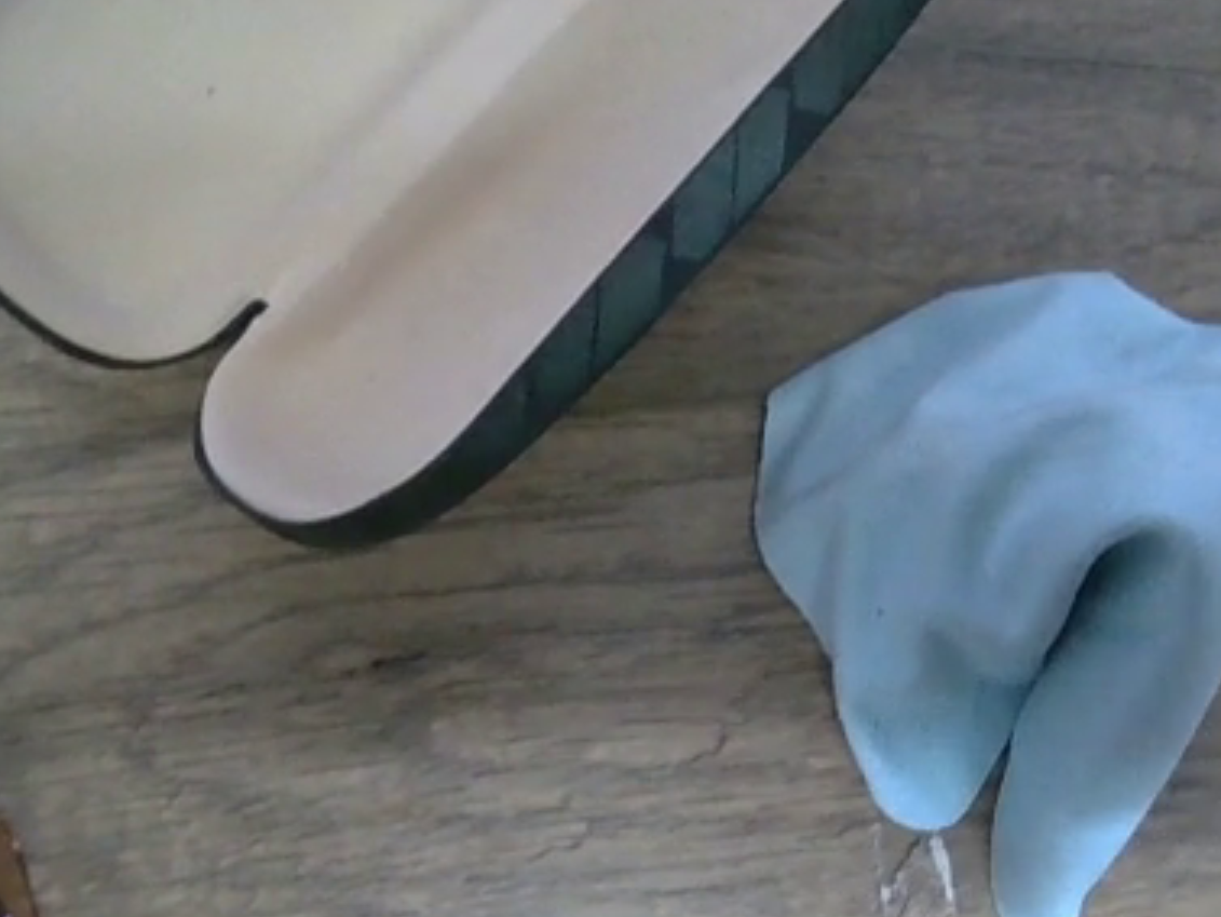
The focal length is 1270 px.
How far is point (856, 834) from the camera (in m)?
0.21
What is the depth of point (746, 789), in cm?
20.4
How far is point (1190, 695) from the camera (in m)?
0.17
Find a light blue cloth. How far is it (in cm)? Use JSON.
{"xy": [1044, 497], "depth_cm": 17.2}
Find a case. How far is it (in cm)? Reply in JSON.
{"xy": [396, 127], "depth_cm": 20.2}
